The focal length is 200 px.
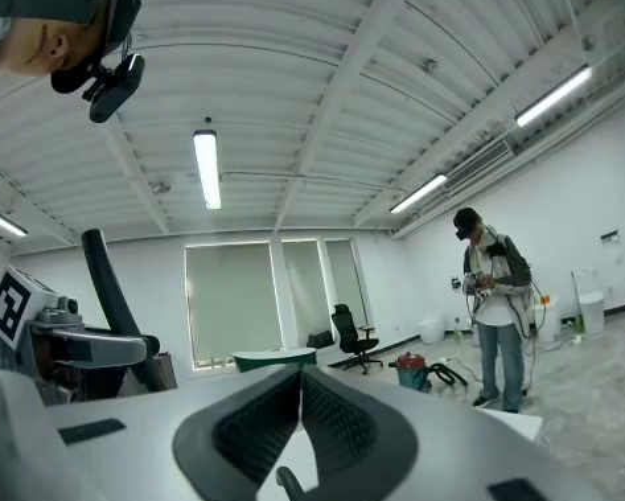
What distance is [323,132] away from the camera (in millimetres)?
1825

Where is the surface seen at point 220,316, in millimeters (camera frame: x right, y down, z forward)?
(-1582, 1123, 3066)

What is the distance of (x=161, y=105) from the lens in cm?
123.9

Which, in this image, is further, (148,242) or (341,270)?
(341,270)

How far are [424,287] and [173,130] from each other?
531.6 cm

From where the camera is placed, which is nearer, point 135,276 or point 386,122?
point 386,122

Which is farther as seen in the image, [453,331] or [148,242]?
[453,331]

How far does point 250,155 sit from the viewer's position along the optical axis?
2.156m

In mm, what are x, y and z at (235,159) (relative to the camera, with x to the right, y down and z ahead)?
(-890, -1089, 2146)

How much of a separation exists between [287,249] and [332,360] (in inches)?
91.56

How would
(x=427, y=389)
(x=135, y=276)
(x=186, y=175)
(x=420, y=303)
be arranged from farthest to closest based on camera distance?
(x=420, y=303)
(x=135, y=276)
(x=186, y=175)
(x=427, y=389)

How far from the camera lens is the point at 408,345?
379.6 centimetres

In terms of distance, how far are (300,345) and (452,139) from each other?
157.66 inches

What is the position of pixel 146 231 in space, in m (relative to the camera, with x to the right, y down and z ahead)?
(-2.791, -0.357, 2.717)

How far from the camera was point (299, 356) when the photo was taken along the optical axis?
2585 millimetres

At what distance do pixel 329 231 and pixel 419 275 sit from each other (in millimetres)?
2432

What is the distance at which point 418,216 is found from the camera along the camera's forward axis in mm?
4283

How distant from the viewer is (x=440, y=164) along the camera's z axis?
287.3 cm

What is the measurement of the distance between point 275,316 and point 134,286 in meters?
2.563

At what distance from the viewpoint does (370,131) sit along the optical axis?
84.78 inches

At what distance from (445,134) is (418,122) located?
537 mm

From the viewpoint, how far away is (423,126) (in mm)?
2114

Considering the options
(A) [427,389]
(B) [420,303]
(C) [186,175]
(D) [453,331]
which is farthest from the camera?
(B) [420,303]
